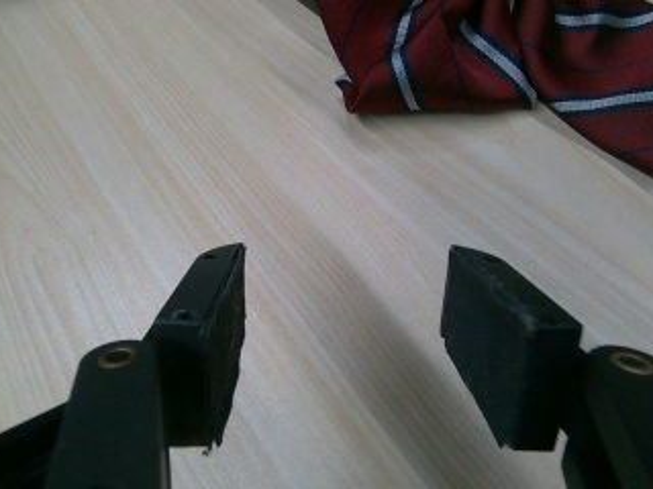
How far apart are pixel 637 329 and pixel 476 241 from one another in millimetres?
52

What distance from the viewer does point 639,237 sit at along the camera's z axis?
5.68 inches

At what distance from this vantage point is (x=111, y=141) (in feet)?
0.63

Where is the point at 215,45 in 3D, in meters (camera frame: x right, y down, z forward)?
(-0.052, -0.092, 0.202)

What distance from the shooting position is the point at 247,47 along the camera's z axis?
0.649 ft

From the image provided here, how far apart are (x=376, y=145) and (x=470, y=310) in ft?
0.31

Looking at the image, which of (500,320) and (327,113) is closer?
(500,320)

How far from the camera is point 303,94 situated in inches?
7.26

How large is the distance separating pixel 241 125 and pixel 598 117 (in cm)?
13.1

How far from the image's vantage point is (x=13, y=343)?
16.3 cm

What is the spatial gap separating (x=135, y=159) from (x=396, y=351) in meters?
0.13

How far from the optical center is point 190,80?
19.6 cm

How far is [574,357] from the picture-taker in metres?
0.07

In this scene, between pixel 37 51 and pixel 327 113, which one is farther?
pixel 37 51

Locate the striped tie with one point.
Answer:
[523,56]

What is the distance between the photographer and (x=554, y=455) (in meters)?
0.11

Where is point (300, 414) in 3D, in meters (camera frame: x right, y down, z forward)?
(-0.008, 0.054, 0.140)

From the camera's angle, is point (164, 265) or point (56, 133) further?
point (56, 133)
